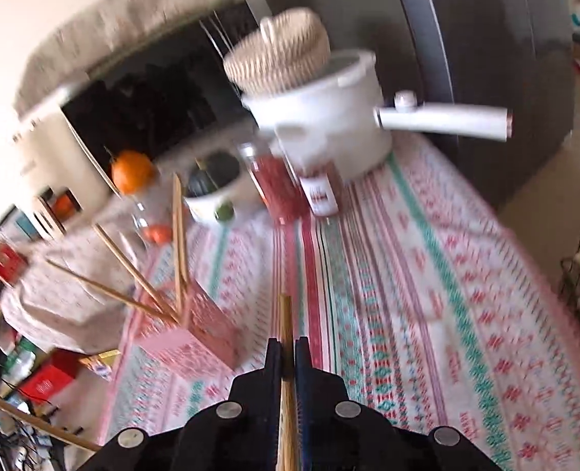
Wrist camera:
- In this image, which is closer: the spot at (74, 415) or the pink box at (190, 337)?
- Going with the pink box at (190, 337).
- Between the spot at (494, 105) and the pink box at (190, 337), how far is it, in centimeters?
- Best guess: 73.6 cm.
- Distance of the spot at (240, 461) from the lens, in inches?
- It's 2.4 in away.
